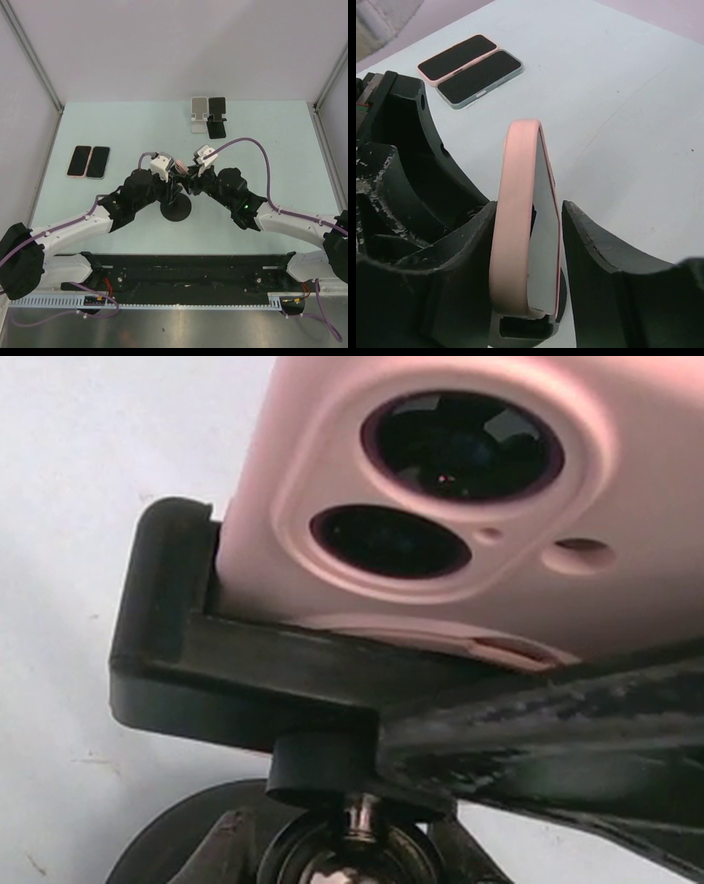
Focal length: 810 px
Is the cradle located at column 186, row 659 left or right of the gripper, and by how much (millimeters)?
20 millimetres to the left
Relative to my fingertips, how far to the side is the pink phone located at column 621, row 405 (millimeters)?
23 millimetres to the right
How much distance separates the camera from the pink phone located at column 621, row 405 (millimeters)?
64 millimetres
